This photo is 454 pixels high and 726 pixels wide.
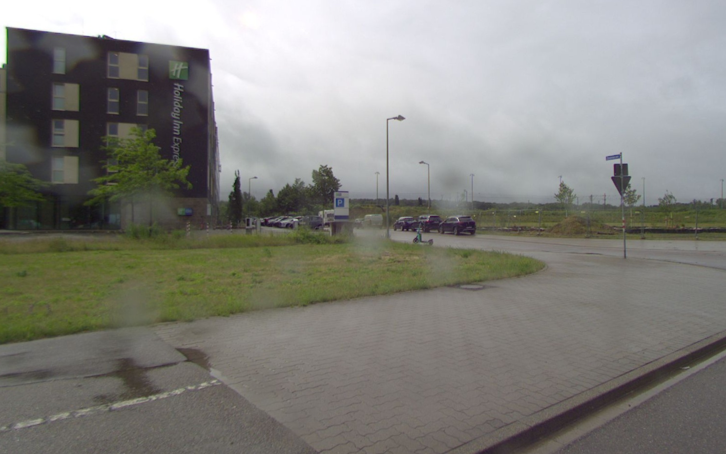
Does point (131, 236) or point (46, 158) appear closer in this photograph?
point (131, 236)

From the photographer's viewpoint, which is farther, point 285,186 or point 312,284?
point 285,186

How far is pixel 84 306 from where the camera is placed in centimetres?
758

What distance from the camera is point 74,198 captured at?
4809 centimetres

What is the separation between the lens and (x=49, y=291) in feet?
30.2

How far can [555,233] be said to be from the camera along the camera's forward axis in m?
35.1

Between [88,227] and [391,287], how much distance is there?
41.5 m

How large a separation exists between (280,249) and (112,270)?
27.8 ft

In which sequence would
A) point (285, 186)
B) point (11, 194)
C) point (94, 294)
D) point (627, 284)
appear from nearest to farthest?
point (94, 294)
point (627, 284)
point (11, 194)
point (285, 186)

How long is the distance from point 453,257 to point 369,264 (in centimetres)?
384

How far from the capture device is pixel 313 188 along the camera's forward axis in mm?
42682

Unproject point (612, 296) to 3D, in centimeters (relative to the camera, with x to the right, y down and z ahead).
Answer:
(430, 115, 819)

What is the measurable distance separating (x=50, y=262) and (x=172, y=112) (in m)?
33.1

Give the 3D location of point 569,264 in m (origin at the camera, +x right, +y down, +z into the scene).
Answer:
(6.07, 1.05, 14.03)

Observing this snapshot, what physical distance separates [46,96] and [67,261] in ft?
113

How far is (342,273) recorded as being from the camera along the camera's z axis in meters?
11.8

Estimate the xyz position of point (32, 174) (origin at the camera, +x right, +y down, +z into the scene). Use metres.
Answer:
(-27.40, -4.23, 41.36)

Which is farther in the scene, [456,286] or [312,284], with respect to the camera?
[312,284]

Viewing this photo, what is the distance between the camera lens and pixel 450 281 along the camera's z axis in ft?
31.7

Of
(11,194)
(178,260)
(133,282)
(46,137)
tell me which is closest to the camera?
(133,282)

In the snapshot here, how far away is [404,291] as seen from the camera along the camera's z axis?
862cm

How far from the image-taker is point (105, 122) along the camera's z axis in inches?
1685

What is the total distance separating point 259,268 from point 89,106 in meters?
37.4
